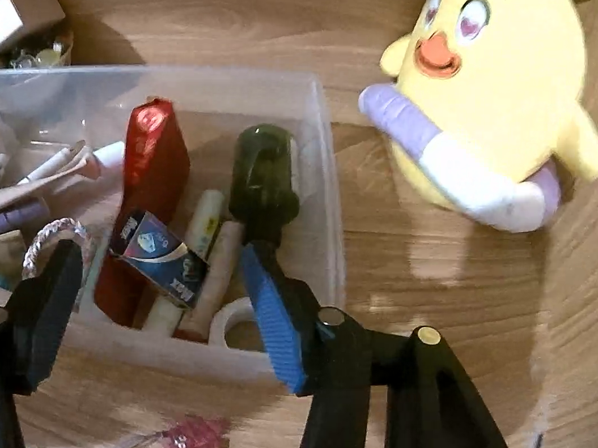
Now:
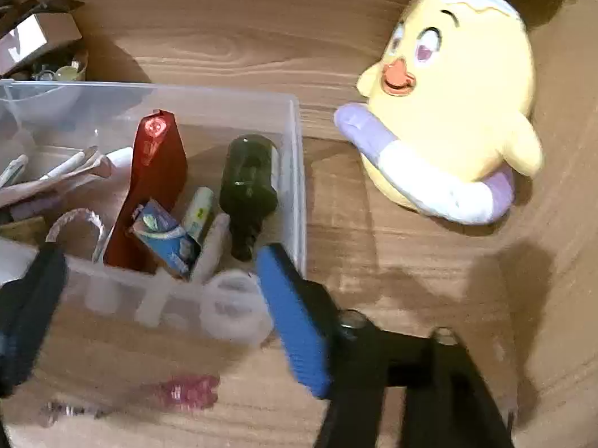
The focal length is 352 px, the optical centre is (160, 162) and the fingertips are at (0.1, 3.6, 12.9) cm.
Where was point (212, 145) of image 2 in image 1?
[219, 135]
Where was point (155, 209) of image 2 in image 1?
[151, 225]
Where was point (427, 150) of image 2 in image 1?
[474, 144]
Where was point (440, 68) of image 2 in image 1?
[489, 46]
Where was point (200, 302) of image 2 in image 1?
[208, 334]
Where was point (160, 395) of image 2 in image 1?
[163, 443]
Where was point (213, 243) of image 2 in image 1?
[221, 260]
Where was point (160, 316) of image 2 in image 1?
[160, 352]
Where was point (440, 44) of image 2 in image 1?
[489, 17]
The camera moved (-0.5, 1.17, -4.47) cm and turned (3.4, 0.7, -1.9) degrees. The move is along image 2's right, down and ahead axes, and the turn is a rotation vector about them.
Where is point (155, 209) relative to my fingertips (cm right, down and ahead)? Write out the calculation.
Match in image 1: (151, 225)
Lens distortion: small
Without the rotation = (151, 225) rotated by (-3.4, -0.7, 1.9) degrees = (144, 246)
Shift in y = 246 - 209 = 37 px
Pixels from centre = 246 - 162 = 84 px
Depth = (focal length * move down - pixels from centre * move ahead) / shift = (352 * 1.17 - 84 * (-4.47)) / 37 = (411.84 - (-375.48)) / 37 = 787.32 / 37 = 21.3 cm
Right of the camera = (x - centre x) * depth / focal length = (155 - 160) * 21.3 / 352 = -0.3 cm
Down from the camera = (y - centre y) * depth / focal length = (209 - 162) * 21.3 / 352 = 2.8 cm
From the fingertips = (right, down, depth) - fingertips = (-0.3, 2.8, 21.3) - (0.1, 3.6, 12.9) = (-0.4, -0.8, 8.4) cm
If I closed now, would that point be between the fingertips? no
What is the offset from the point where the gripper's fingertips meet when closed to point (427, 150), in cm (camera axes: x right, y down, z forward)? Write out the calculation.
Match in image 1: (474, 144)
Lens distortion: too large to triangulate
Depth: about 17.3 cm
Right of the camera: about 16.7 cm
Down from the camera: about -0.8 cm
From the fingertips = (right, down, depth) - fingertips = (16.7, -0.8, 17.3) - (0.1, 3.6, 12.9) = (16.6, -4.4, 4.4) cm
If I closed now, would that point be between the fingertips? no
